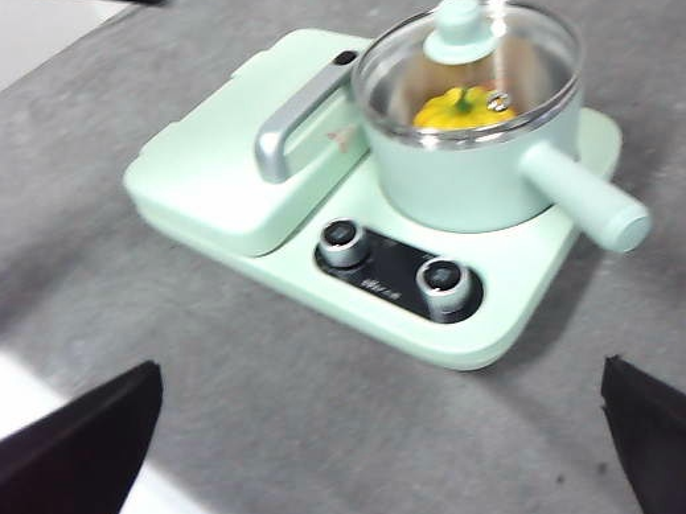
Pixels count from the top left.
camera to the lid at (465, 53) distance pls

0.373 metres

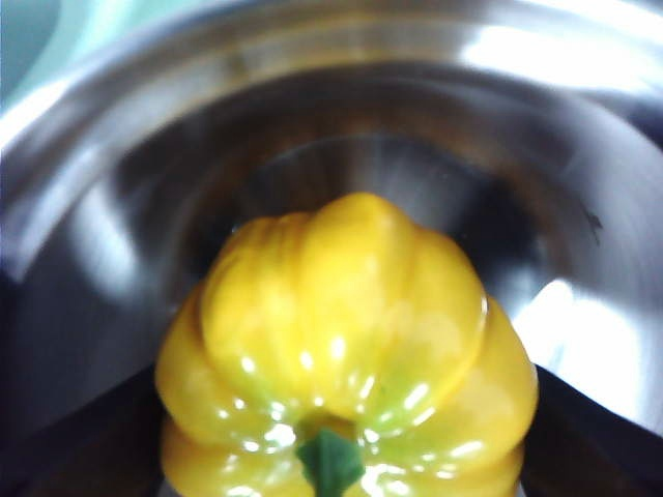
camera to the spot at pixel (520, 55) distance pls

0.098 metres

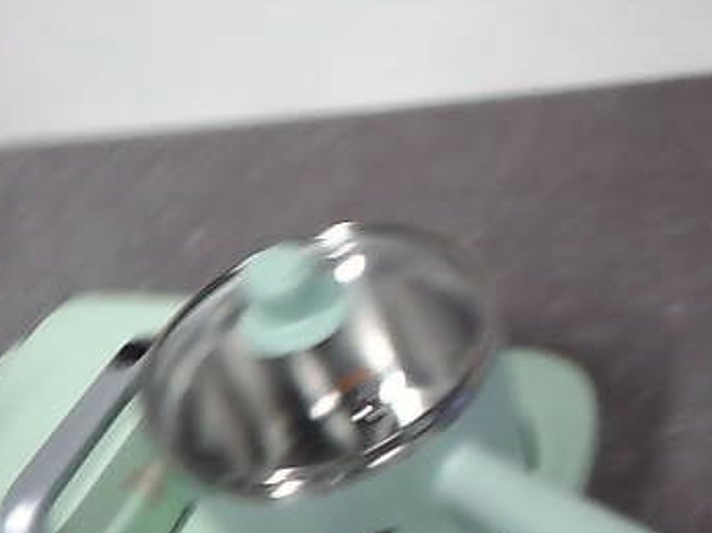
camera to the steamer at (496, 453) distance pls

0.364 metres

